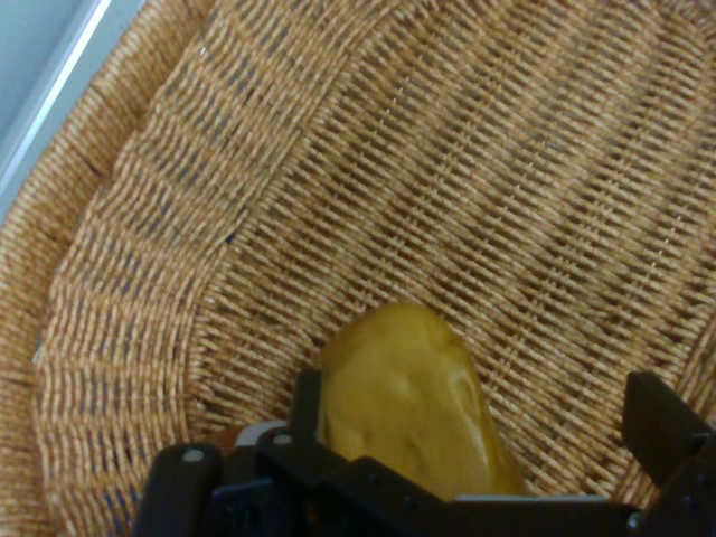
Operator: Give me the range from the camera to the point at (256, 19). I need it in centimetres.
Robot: 27.8 centimetres
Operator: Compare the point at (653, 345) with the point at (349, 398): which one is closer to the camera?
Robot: the point at (349, 398)
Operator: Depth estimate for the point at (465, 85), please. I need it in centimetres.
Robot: 28.5 centimetres
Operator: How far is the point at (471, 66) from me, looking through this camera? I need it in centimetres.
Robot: 28.7 centimetres
